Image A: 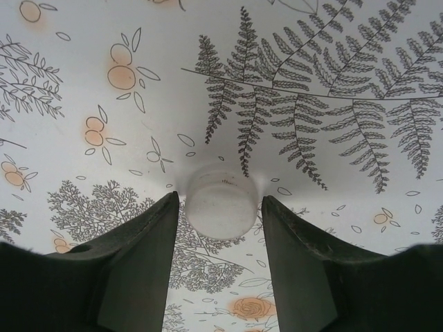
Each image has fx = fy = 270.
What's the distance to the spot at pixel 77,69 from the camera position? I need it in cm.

12.3

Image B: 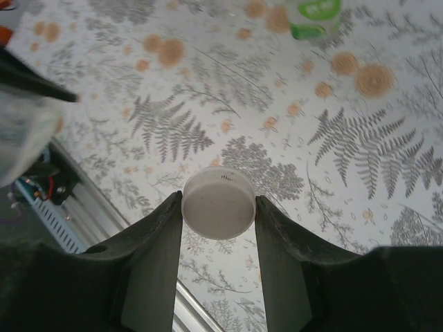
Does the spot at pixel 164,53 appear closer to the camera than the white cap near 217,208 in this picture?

no

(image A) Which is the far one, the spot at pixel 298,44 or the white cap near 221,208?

white cap near 221,208

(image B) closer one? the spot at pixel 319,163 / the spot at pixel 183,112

spot at pixel 319,163

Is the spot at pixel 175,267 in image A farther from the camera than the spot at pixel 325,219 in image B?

no

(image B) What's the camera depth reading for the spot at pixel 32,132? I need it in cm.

15.8

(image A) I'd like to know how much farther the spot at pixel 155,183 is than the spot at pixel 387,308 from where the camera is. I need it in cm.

11.0

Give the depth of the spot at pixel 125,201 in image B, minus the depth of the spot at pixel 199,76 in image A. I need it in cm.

32.3

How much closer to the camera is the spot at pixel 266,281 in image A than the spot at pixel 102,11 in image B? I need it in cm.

29.7

